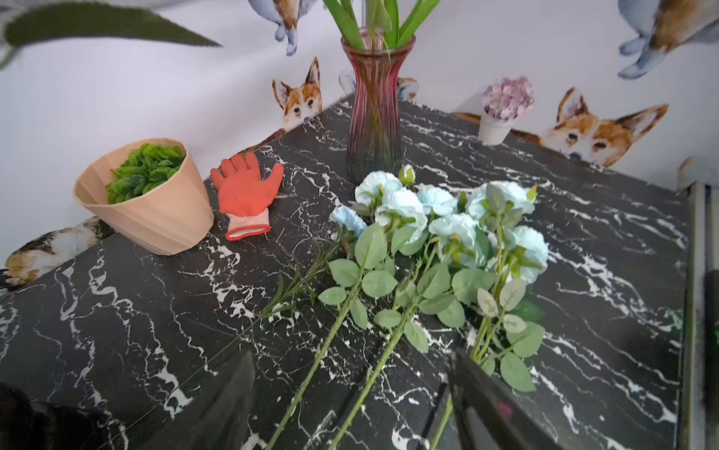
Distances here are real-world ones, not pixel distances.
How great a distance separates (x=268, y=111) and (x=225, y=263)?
35.3 cm

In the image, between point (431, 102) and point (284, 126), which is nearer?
point (284, 126)

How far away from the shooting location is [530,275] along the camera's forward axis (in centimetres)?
32.5

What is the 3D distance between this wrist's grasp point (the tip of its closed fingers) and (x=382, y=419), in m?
0.214

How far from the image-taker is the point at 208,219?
404 millimetres

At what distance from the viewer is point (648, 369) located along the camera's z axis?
27.3 centimetres

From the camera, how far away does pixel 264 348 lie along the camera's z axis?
30.0 cm

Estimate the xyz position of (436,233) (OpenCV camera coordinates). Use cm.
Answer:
(11.6, 1.7, 34.3)

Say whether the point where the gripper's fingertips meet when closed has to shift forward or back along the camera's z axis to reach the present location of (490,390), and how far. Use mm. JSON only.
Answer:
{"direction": "back", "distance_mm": 23}

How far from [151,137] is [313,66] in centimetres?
37.7

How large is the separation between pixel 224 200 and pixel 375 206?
249mm

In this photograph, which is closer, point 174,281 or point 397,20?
point 397,20

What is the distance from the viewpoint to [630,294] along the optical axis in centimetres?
32.3

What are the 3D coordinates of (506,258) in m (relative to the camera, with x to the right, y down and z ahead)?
(0.197, 0.046, 0.319)

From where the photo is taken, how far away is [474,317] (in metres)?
0.315

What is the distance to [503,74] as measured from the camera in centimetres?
54.5

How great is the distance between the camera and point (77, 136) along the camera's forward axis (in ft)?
1.188

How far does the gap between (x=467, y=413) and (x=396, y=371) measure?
0.219 meters

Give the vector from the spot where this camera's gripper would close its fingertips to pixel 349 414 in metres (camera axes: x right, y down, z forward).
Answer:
(-0.002, 0.124, 0.144)

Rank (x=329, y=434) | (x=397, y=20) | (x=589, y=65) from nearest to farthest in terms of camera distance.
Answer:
(x=329, y=434) → (x=397, y=20) → (x=589, y=65)

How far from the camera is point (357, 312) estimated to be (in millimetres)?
285

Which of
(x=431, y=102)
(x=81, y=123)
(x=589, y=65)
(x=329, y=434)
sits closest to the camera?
(x=329, y=434)

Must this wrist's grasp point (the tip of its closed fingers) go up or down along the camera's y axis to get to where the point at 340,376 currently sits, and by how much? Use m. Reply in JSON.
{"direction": "down", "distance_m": 0.112}

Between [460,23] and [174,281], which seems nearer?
[174,281]

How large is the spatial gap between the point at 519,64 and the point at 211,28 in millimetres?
592

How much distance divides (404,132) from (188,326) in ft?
1.710

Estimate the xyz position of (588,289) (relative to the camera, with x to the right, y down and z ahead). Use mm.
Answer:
(312, 86, 330)
